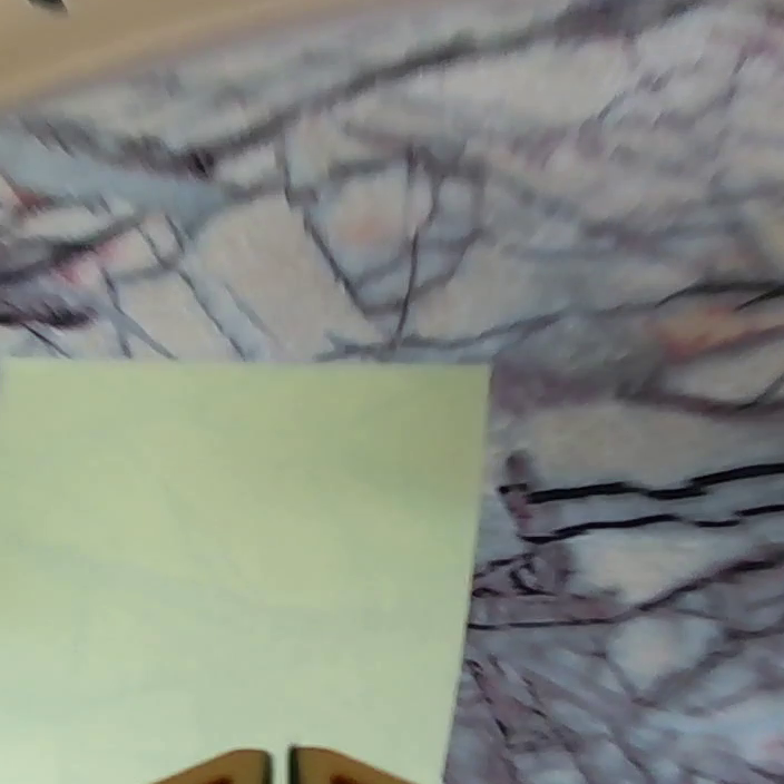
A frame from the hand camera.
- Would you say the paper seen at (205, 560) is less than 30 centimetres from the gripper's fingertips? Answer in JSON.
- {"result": true}
